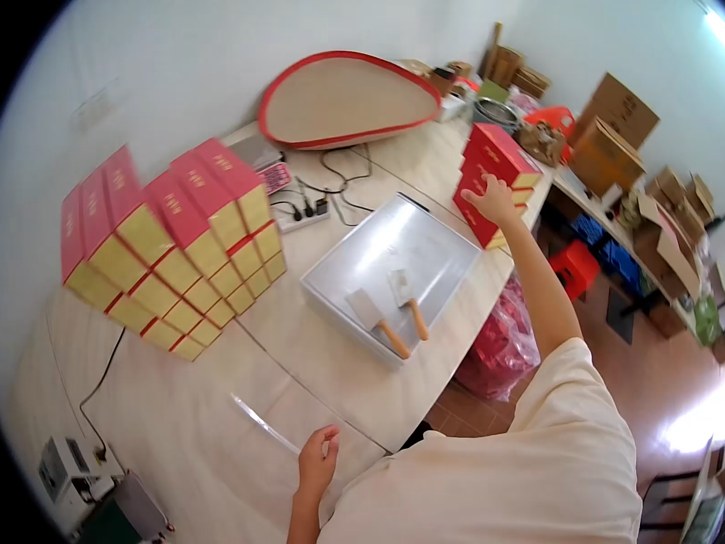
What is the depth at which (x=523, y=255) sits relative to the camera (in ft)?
1.185

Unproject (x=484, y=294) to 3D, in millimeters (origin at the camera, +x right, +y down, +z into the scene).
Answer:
(387, 72, 828)

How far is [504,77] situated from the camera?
244.8cm

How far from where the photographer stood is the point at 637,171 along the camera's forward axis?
2.931 ft

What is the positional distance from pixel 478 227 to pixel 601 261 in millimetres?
1961

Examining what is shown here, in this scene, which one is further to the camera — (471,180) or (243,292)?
(471,180)

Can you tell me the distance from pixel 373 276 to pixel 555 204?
71.36 inches

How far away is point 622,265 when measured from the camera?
1.773m

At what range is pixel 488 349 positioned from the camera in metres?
1.022

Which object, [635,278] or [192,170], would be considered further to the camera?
[635,278]

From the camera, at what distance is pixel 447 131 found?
4.353 feet

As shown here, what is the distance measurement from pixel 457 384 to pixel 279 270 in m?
1.104

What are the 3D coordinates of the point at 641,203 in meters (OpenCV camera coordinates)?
(1.568, -0.403, 0.945)

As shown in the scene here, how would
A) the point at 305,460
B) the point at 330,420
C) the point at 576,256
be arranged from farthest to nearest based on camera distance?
the point at 576,256 → the point at 330,420 → the point at 305,460

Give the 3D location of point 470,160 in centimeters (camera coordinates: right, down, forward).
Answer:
(35.9, -38.3, 84.4)

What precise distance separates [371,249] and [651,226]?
1703 mm

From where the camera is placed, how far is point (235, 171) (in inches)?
19.69

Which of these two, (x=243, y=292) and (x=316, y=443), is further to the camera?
(x=243, y=292)

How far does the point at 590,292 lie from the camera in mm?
1788

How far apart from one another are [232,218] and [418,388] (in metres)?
0.598

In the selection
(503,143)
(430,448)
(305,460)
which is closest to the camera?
(430,448)

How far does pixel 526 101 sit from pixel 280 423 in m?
2.603

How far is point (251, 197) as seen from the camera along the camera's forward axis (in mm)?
491
